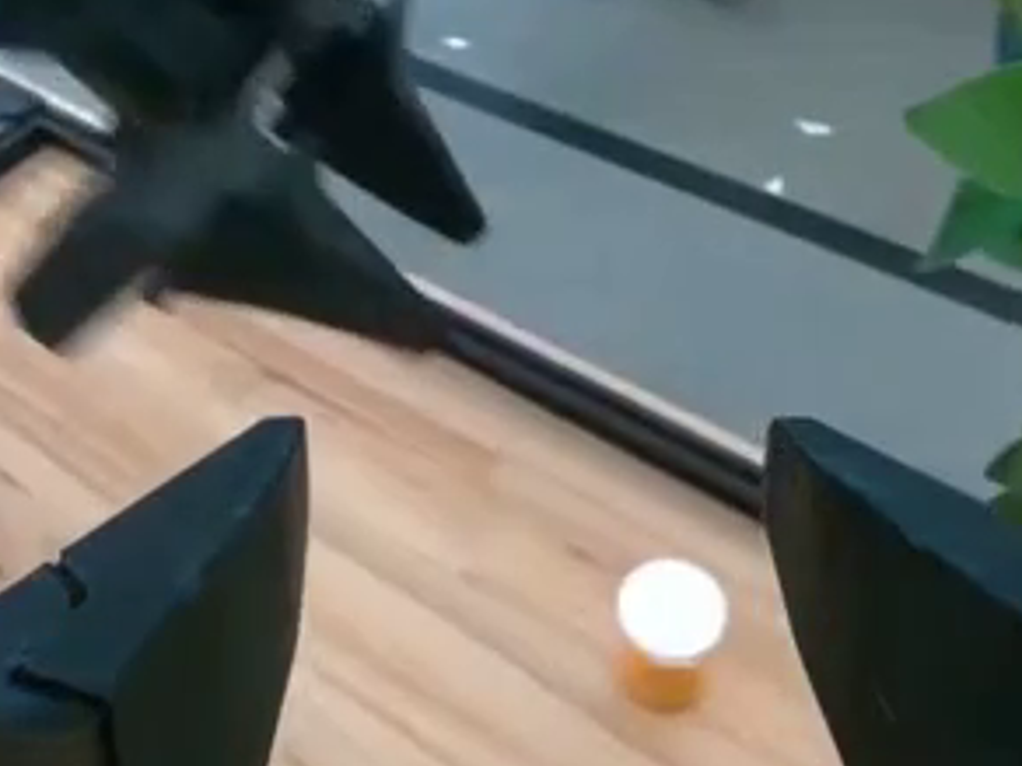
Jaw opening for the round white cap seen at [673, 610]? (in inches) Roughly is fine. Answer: Somewhere near 2 in.
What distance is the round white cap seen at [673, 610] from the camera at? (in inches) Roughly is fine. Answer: About 19 in from the camera.
